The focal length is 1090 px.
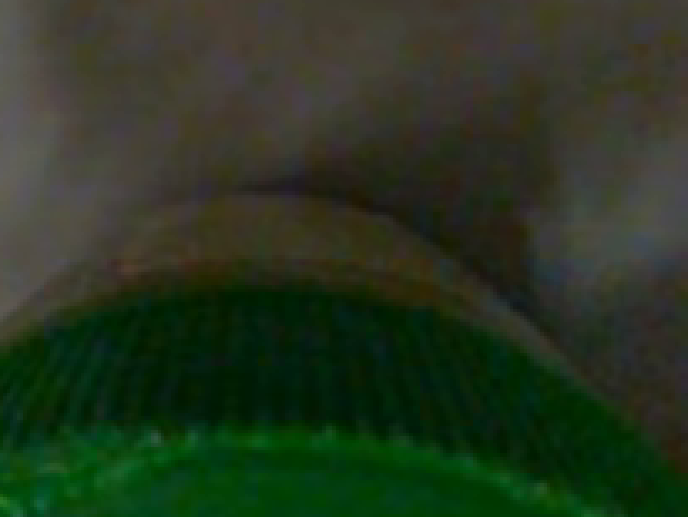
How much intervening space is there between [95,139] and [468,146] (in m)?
0.044

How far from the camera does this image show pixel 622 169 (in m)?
0.122

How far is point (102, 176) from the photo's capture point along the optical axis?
0.426 ft

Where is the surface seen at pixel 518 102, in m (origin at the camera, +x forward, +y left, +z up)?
(0.123, -0.019, 0.017)

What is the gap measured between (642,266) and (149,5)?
64 millimetres

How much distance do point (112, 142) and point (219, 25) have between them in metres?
0.019

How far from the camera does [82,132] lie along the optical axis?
129 mm

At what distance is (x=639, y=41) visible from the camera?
120mm

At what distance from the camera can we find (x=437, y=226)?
4.97 inches

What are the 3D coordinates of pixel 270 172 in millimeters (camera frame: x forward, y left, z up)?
(127, 9, 10)

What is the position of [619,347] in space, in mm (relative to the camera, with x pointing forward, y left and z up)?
(126, -31, -10)

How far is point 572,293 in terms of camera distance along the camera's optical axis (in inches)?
4.94

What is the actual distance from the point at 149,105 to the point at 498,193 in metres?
0.042

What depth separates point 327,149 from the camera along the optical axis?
0.413ft

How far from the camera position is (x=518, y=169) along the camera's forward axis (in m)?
0.124

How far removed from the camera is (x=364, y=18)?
0.123 metres
